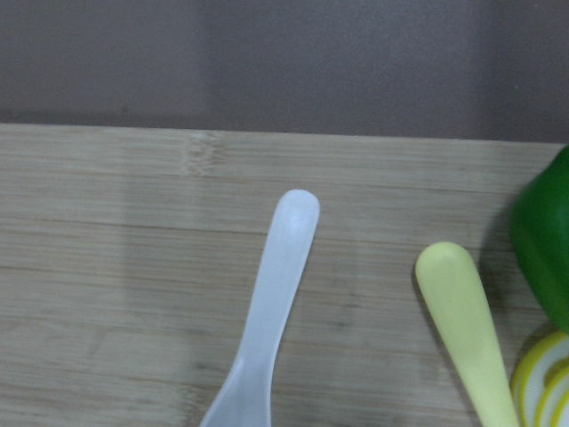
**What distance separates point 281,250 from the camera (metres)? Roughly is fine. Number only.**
0.15

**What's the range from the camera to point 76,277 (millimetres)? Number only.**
175

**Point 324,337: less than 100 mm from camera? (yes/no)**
no

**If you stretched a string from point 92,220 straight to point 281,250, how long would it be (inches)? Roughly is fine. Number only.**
3

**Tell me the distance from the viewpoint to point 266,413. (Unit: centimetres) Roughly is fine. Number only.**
16

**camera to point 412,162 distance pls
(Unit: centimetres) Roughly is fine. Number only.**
16

